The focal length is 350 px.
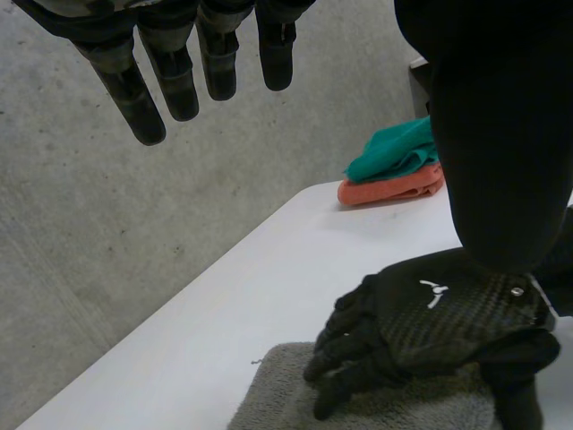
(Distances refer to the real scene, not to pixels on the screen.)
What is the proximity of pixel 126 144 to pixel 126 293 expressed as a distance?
28.6cm

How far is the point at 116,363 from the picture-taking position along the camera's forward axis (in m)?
0.575

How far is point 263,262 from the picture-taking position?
2.229 feet

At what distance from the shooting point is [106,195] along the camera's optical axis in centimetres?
64.9

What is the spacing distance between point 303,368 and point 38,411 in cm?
49.0

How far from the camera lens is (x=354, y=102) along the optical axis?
1273 mm

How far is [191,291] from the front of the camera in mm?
711

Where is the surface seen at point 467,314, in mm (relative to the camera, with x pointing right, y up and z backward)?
(111, -59, -214)

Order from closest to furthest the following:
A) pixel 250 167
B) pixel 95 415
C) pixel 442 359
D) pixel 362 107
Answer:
pixel 442 359 < pixel 95 415 < pixel 250 167 < pixel 362 107

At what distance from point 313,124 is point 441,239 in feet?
2.293

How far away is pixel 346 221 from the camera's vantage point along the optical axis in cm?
68.7

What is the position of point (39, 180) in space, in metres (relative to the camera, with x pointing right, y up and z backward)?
(-0.409, 0.062, -0.575)

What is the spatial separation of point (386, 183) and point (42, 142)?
0.598m

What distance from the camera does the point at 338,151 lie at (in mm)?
1186

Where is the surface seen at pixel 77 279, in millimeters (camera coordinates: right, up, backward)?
(-364, -107, -605)

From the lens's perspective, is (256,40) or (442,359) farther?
(256,40)

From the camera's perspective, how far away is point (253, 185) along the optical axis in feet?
2.978

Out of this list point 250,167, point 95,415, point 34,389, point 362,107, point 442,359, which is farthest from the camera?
point 362,107

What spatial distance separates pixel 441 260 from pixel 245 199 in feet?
2.208

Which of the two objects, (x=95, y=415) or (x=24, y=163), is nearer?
(x=95, y=415)

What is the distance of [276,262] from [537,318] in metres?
0.485

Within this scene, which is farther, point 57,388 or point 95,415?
point 57,388

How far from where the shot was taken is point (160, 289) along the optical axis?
0.711 meters
